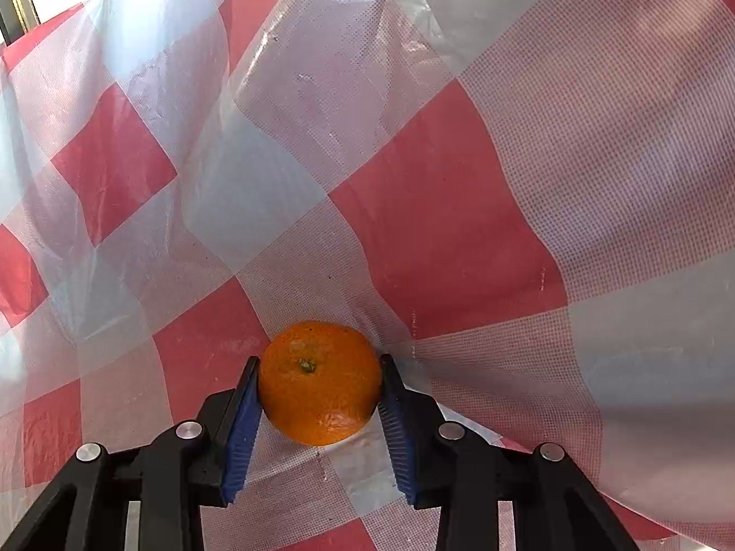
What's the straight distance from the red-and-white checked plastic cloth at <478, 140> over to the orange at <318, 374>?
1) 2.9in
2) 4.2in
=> 1
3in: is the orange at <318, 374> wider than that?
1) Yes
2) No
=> 2
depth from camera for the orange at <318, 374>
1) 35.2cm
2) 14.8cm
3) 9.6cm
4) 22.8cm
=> 3
